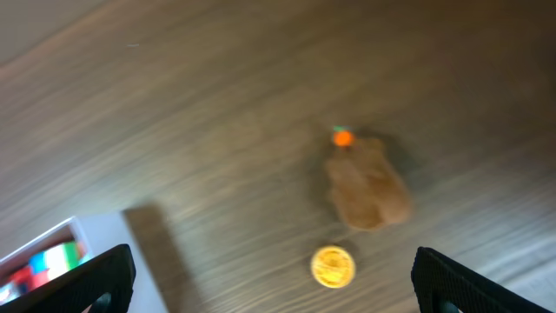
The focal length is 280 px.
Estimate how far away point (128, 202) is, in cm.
42.6
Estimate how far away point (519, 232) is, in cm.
35.4
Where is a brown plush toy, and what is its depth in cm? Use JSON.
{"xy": [369, 195], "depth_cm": 30.0}
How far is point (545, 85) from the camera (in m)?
0.370
